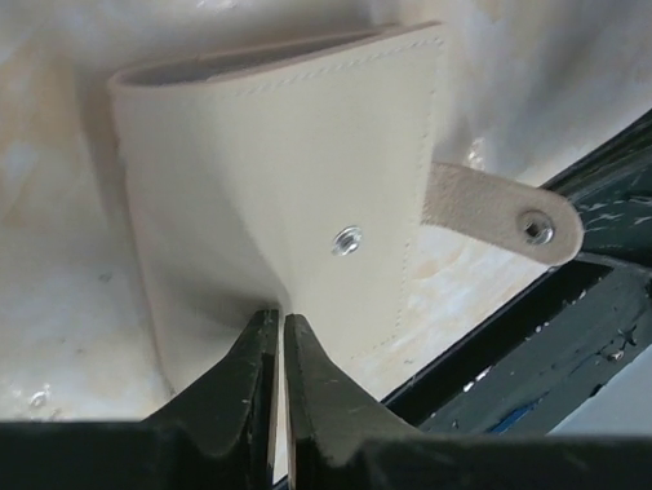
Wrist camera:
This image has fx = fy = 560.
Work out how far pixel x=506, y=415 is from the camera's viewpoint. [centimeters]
31.4 cm
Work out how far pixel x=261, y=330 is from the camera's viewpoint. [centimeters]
12.6 cm
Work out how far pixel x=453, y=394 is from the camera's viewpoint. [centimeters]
27.0 cm
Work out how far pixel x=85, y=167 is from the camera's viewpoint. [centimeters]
11.5 cm
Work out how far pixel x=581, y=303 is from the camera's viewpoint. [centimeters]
29.1 cm
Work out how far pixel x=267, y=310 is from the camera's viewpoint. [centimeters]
14.3 cm
